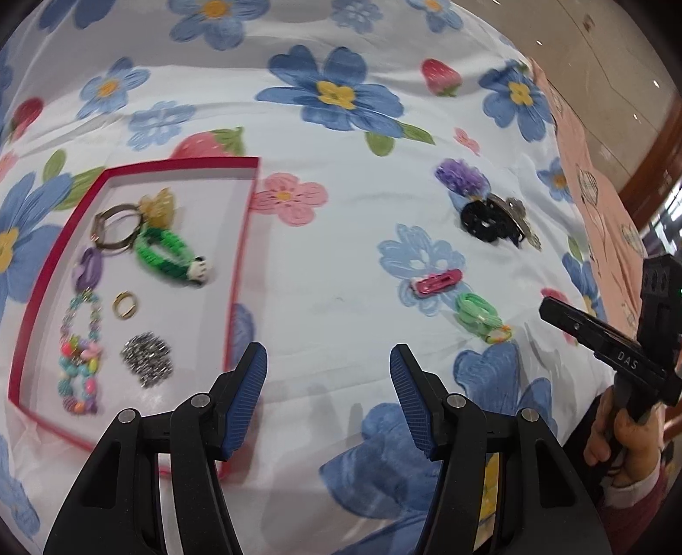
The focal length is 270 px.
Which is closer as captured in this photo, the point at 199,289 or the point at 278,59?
the point at 199,289

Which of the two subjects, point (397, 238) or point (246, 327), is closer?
point (246, 327)

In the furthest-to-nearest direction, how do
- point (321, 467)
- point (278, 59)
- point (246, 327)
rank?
point (278, 59) > point (246, 327) > point (321, 467)

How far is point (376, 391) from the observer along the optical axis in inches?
6.89

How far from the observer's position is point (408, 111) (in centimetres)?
46.6

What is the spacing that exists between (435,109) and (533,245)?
37.1cm

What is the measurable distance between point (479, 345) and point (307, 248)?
0.594 ft

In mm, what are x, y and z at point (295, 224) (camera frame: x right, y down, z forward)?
(-43, -50, 248)

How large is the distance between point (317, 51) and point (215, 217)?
408mm

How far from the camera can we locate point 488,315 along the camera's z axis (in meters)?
0.222

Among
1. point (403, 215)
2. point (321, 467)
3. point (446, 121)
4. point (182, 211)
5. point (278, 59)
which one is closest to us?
point (321, 467)

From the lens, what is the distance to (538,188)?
0.490 meters

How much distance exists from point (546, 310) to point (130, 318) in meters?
0.335

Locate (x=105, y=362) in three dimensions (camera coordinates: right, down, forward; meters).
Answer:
(-0.176, 0.064, 0.134)

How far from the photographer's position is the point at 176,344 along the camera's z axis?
0.161 m

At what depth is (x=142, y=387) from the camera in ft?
0.445

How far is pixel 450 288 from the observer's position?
0.839ft

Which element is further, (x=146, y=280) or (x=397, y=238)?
(x=397, y=238)

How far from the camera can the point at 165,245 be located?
196mm

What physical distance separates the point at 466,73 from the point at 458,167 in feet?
1.196

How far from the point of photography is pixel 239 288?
0.646 ft

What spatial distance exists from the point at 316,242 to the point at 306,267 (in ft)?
0.099

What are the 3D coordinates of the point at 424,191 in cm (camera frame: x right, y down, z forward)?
(11.3, -11.5, 33.3)
